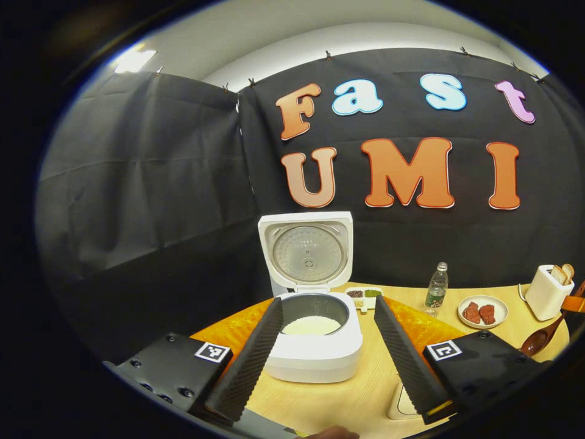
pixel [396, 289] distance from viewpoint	68 centimeters
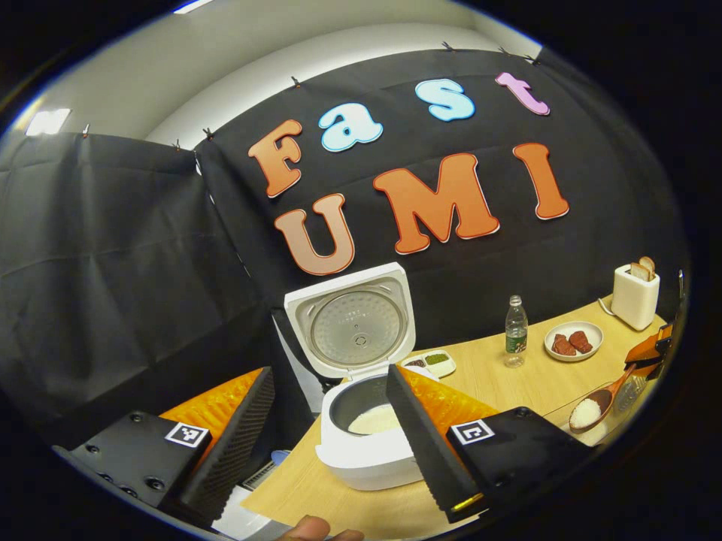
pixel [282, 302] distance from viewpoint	102 centimeters
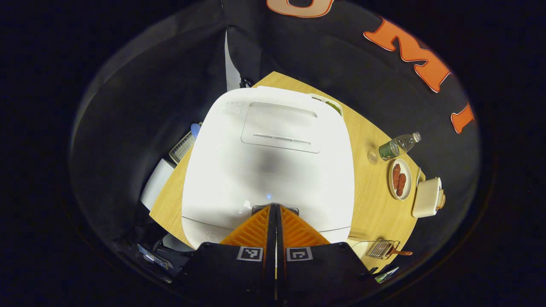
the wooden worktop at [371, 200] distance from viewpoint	34 centimeters
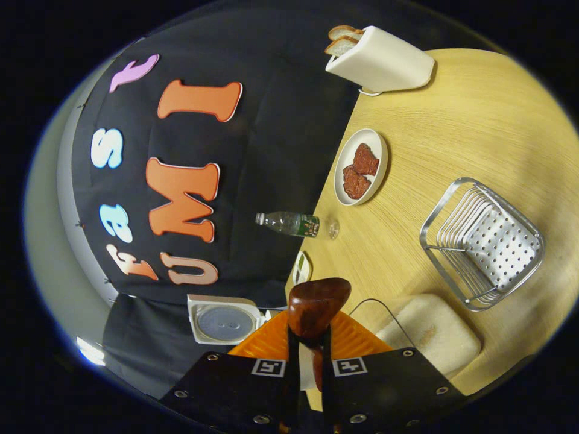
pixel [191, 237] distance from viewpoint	78 centimeters
